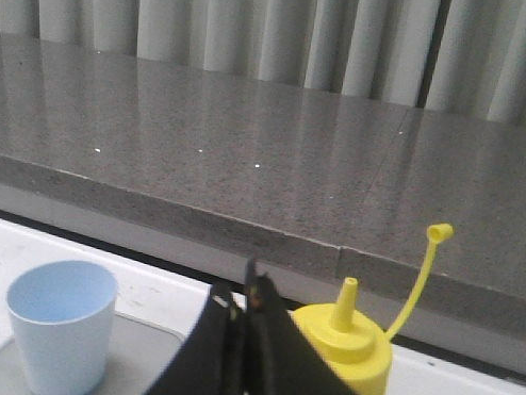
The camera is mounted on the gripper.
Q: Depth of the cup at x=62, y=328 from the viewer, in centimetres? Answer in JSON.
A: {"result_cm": 34.0}
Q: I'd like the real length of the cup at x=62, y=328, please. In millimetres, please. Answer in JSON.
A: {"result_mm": 99}
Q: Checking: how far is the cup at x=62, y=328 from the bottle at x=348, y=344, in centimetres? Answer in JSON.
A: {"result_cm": 18.3}
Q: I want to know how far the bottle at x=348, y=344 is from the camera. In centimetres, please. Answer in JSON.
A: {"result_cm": 27.5}
